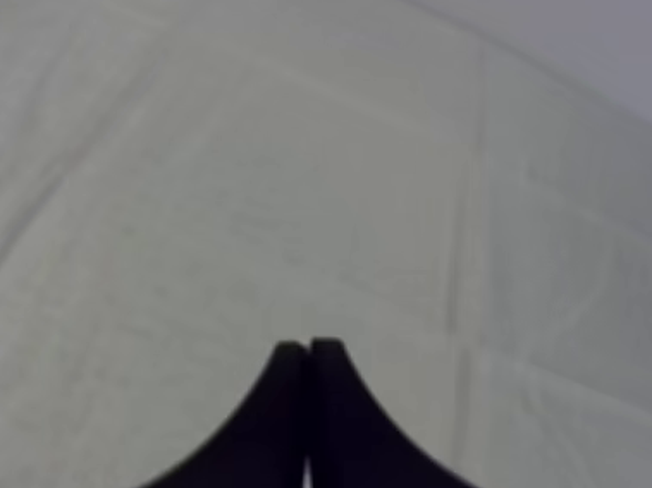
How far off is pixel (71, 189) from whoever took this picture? 13.7 in
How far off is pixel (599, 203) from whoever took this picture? 19.2 in
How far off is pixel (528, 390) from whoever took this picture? 13.4 in
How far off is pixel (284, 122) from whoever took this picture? 17.1 in
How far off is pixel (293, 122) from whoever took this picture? 17.2 in
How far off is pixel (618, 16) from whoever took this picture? 21.8 in
